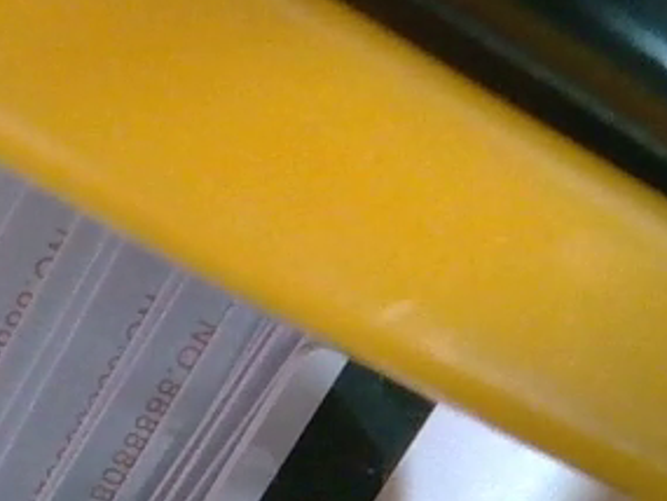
How much distance separates the camera from the point at (366, 499)?
(A) 0.048 m (B) 0.010 m (C) 0.102 m (D) 0.022 m
Answer:
(C) 0.102 m
What's the distance between the point at (66, 469) and the point at (298, 438)?
(A) 0.011 m (B) 0.024 m
Answer:
(B) 0.024 m
Taking depth into account, what's the distance between the point at (179, 443) and the point at (113, 441), in m?
Answer:
0.007 m
How far apart, point to point, are the point at (183, 291) and the point at (366, 499)?
(A) 0.003 m (B) 0.032 m (C) 0.007 m (D) 0.015 m
Answer:
(B) 0.032 m
Find the depth of the point at (478, 462).
(A) 0.062 m (B) 0.036 m (C) 0.105 m (D) 0.021 m
Answer:
(C) 0.105 m
